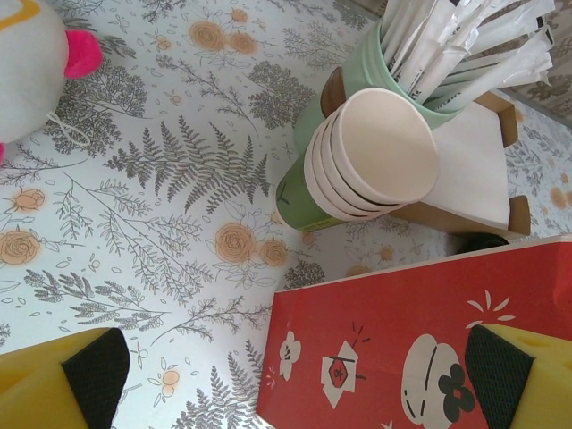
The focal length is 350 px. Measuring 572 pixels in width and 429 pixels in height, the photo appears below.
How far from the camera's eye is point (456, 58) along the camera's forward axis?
222mm

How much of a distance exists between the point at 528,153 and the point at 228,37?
529 millimetres

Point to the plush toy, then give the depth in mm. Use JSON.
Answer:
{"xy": [27, 63], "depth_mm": 235}

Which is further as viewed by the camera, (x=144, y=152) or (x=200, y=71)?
(x=200, y=71)

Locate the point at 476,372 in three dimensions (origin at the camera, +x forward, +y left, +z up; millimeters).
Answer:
(90, -49, -41)

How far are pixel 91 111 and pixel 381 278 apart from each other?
0.295 metres

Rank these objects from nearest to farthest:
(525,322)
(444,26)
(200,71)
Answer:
(525,322)
(444,26)
(200,71)

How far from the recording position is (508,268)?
137 millimetres

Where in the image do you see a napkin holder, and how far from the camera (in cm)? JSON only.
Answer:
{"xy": [474, 161], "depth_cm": 46.0}

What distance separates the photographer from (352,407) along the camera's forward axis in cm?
19.8

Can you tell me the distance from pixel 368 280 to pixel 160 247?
19.3 cm

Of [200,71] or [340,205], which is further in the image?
[200,71]

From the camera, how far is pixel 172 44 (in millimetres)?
372

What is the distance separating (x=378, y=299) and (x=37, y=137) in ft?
1.007

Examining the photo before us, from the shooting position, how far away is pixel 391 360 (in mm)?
180

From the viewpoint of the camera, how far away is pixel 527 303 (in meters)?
0.127

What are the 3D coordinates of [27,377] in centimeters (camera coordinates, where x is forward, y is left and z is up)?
(6.8, 5.1, -3.2)

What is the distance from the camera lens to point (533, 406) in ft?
0.228

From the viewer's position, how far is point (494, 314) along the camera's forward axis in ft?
0.450
